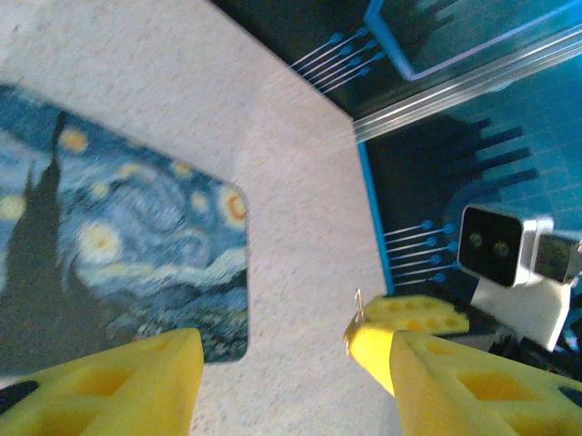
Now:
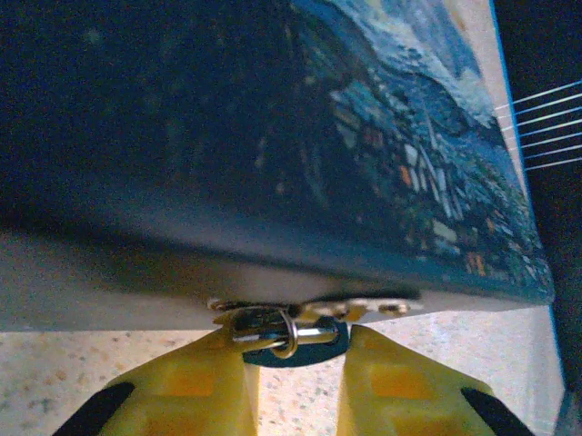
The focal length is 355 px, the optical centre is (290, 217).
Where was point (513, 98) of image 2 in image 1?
[383, 232]
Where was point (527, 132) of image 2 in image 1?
[393, 257]
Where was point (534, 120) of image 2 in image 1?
[397, 249]
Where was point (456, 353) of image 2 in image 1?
[297, 412]
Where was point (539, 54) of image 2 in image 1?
[397, 203]
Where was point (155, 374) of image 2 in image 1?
on the gripper
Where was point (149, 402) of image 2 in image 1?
on the gripper
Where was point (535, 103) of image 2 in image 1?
[396, 236]
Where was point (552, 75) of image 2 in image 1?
[406, 219]
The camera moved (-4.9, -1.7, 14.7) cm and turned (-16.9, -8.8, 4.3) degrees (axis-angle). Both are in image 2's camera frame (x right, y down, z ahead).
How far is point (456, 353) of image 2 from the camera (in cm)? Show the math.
Match in image 1: (297, 412)
Lens distortion: small
Corrected for the turn = (297, 412) rotated by (16.9, 8.8, -4.3) degrees = (359, 291)
Parallax in x = 359 − 456 = -97 px
Pixels from centre = 359 − 290 = 69 px
Depth = (focal length × move right − pixels from centre × move ahead) / parallax = (355 × (-4.9) − 69 × 14.7) / (-97) = (-1739.5 − 1014.3) / (-97) = -2753.8 / (-97) = 28.4 cm
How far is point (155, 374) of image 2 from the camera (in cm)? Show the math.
Match in image 1: it moves with the camera, so can't triangulate
Depth ≈ 6.6 cm
